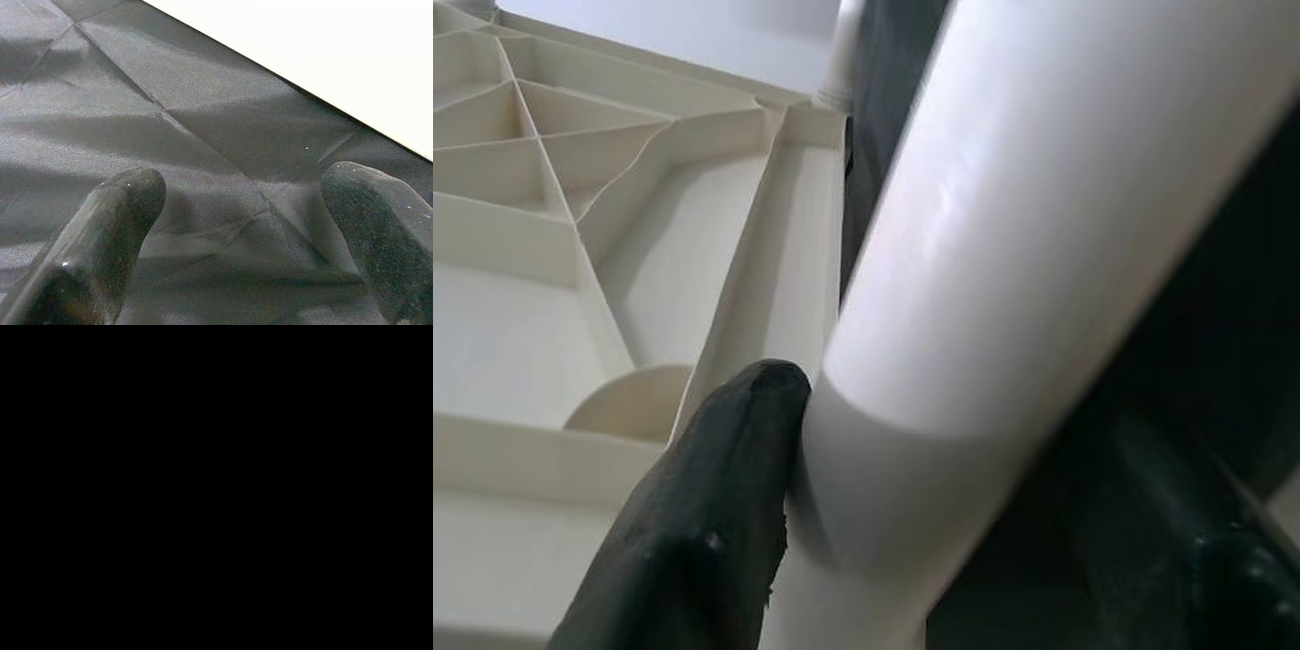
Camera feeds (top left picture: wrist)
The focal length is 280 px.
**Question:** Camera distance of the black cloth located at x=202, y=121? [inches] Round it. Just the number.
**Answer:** 6

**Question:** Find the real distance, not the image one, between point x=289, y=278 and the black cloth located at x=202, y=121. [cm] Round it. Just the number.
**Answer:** 9

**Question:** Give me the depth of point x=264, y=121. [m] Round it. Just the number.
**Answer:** 0.14

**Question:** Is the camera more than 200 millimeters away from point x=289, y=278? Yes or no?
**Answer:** no

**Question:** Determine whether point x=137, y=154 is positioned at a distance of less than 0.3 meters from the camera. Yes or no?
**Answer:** yes

